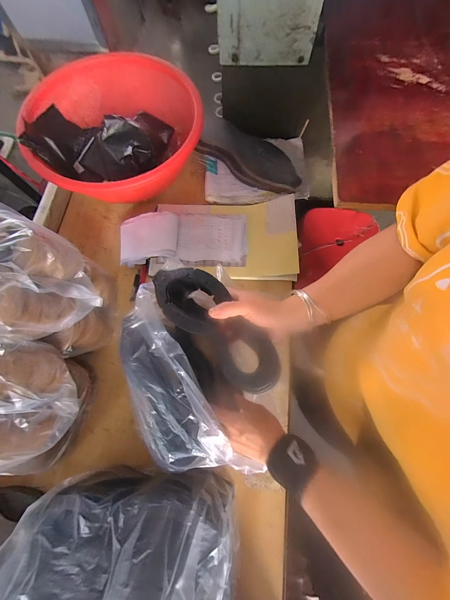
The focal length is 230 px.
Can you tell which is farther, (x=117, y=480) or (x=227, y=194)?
(x=227, y=194)

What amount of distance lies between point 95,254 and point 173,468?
50.7 cm

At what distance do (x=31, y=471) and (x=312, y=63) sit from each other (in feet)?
3.148

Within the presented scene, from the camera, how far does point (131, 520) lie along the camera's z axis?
0.304 metres

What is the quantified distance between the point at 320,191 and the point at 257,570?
41.31 inches

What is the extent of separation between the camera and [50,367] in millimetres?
362

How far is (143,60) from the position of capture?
0.576 m

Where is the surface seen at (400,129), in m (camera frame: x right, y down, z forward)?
(0.299, -0.291, 0.394)

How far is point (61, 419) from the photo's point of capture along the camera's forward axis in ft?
1.213

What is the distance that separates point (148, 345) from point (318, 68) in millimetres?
692

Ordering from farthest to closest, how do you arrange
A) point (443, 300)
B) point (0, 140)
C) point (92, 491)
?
1. point (0, 140)
2. point (92, 491)
3. point (443, 300)

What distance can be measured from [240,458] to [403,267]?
34.4cm

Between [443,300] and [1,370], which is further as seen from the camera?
[1,370]

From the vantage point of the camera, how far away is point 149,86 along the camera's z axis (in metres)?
0.607

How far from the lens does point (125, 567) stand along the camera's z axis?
0.280 m

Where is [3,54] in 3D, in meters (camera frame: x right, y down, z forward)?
(-1.626, -1.801, 1.695)

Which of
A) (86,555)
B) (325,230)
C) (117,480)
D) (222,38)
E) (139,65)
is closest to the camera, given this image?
(86,555)

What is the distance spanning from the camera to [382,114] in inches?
16.00

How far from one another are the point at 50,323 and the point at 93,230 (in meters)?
0.332

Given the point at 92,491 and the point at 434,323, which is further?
the point at 92,491

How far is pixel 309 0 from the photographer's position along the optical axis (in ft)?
1.362

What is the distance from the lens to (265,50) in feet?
1.576

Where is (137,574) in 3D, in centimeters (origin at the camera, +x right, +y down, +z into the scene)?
(-10.8, 33.8, 28.4)
